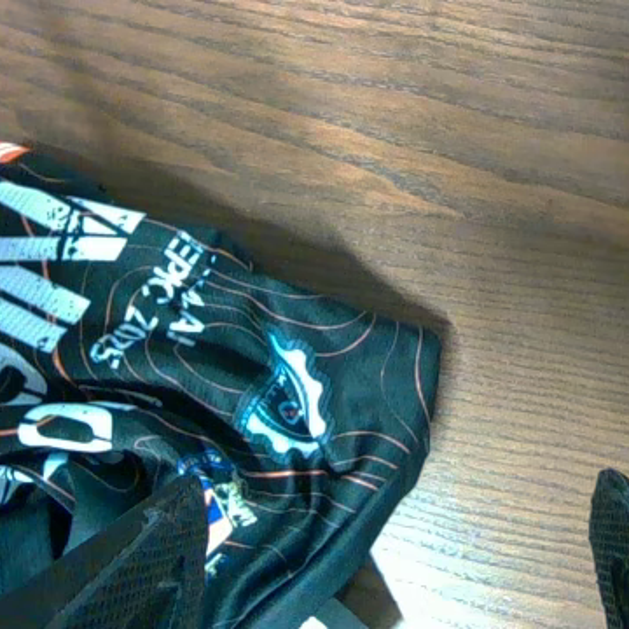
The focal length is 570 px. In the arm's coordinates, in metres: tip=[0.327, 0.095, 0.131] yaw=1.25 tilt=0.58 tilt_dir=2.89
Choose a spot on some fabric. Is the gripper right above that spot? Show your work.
Fabric: at (82, 360)
Going straight down, the gripper lands at: (409, 455)
Error right in the picture ≈ -0.122 m
Error up in the picture ≈ 0.032 m
Picture right, in the arm's axes = (cos(yaw), sin(yaw)) = (cos(1.25), sin(1.25)) = (0.315, 0.949)
Picture up, in the arm's axes = (-sin(yaw), cos(yaw)) = (-0.949, 0.315)
Move = error right × picture right + error up × picture up = -0.122 × (0.315, 0.949) + 0.032 × (-0.949, 0.315) = (-0.069, -0.106) m
New position = tip + move = (0.327, 0.095) + (-0.069, -0.106) = (0.258, -0.011) m
Distance to move = √((-0.069)² + (-0.106)²) = 0.126 m
Lined up (within 0.02 m)? 0.126 ≥ 0.02, so no
